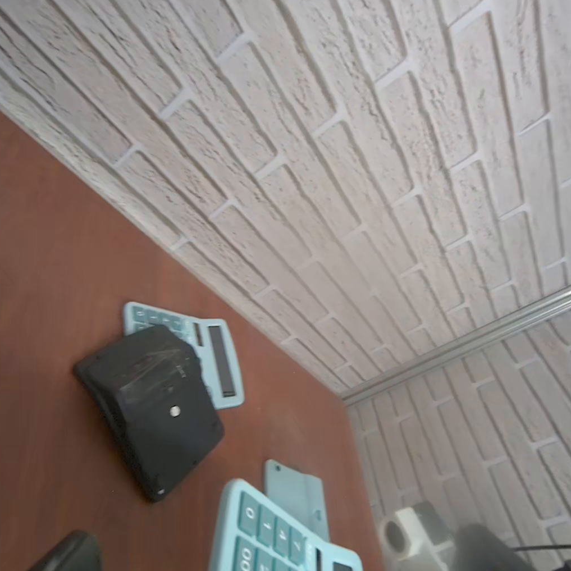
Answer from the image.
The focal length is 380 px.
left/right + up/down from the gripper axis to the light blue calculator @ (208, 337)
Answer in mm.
96 millimetres left / 151 millimetres down.

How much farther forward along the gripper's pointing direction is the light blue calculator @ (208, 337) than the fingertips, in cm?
Roughly 37.7 centimetres.

